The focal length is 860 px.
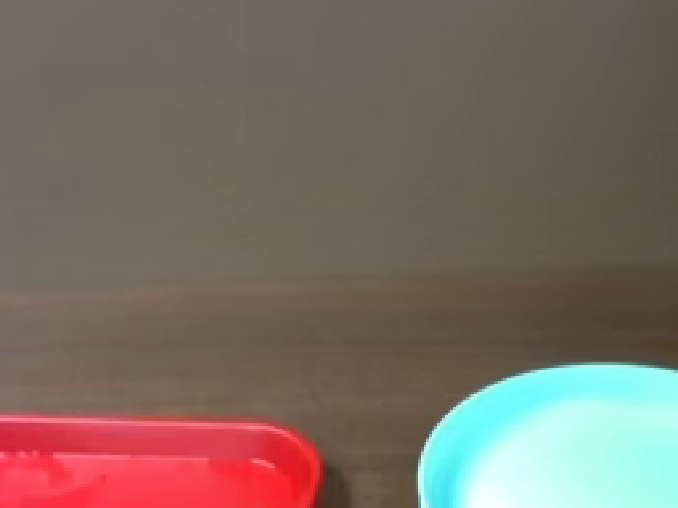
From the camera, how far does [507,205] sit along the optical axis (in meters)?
0.61

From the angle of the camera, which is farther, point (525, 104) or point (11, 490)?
point (525, 104)

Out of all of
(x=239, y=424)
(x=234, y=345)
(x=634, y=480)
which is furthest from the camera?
(x=234, y=345)

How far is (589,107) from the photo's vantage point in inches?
22.66

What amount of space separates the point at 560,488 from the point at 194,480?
176 millimetres

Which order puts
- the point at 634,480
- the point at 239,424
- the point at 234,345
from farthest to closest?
the point at 234,345 → the point at 239,424 → the point at 634,480

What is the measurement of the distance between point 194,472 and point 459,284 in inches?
10.13

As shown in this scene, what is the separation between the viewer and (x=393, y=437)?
0.45 meters

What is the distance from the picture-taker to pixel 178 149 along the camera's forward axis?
0.61 m

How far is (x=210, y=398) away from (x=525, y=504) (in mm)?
204

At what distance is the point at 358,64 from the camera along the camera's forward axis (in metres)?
0.58

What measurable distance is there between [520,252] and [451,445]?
0.857 feet

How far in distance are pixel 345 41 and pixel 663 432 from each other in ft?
1.05

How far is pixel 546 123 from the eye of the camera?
1.910 feet

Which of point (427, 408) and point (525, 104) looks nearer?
point (427, 408)

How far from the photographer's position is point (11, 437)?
46.6 cm

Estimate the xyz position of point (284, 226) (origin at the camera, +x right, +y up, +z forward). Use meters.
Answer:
(-0.036, 0.019, 0.628)

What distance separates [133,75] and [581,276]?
338 millimetres

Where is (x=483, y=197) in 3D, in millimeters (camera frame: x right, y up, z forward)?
(104, 40, 607)

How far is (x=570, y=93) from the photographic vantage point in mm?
574

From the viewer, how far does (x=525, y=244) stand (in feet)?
2.03

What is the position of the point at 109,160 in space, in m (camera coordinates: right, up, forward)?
(-0.153, 0.063, 0.618)

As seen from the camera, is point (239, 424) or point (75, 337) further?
point (75, 337)
